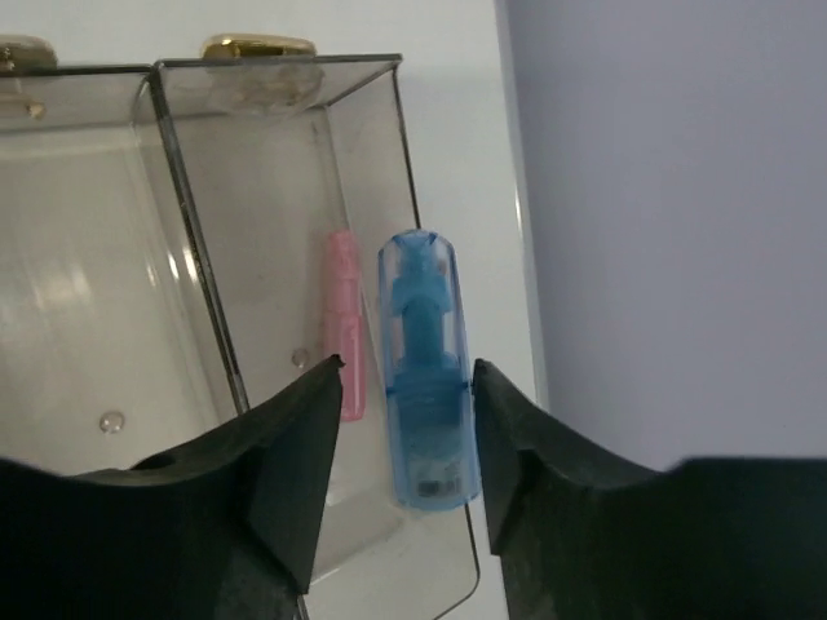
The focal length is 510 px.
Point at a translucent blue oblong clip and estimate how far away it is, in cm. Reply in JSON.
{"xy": [420, 304], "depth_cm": 13.6}
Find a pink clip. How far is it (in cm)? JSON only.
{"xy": [343, 291], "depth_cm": 24.3}
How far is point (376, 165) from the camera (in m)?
0.247
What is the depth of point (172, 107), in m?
0.182
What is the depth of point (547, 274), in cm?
35.1
